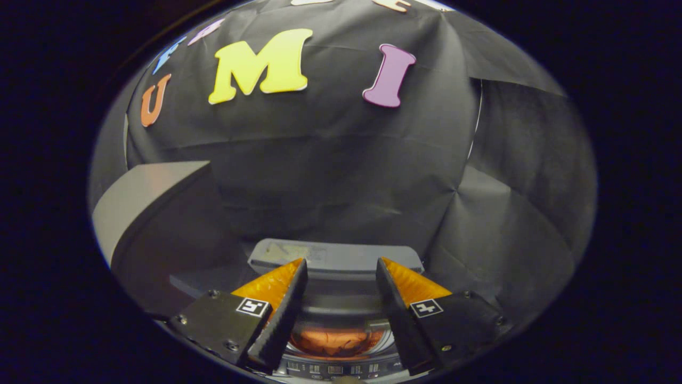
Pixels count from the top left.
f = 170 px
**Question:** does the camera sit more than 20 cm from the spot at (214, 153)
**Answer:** yes

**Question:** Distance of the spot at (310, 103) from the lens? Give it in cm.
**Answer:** around 43.8 cm

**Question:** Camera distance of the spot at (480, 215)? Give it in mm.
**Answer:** around 474 mm

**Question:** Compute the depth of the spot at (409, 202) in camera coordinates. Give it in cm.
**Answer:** around 68.2 cm

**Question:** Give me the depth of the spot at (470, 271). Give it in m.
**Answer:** around 0.467 m

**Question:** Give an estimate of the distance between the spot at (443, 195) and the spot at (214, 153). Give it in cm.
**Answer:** around 87.7 cm

